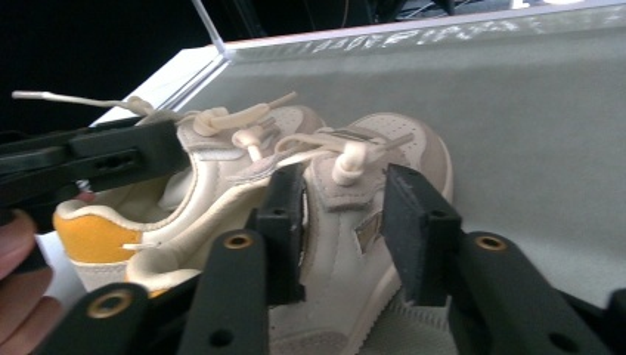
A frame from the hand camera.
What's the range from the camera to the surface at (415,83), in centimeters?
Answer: roughly 23.4 centimeters
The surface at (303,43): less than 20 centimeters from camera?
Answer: no
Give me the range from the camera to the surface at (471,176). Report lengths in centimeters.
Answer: roughly 16.3 centimeters
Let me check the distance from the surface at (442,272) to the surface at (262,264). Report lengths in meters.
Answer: roughly 0.041 meters
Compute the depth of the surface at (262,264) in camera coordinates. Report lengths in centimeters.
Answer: roughly 6.4 centimeters
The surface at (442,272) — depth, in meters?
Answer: roughly 0.074 meters
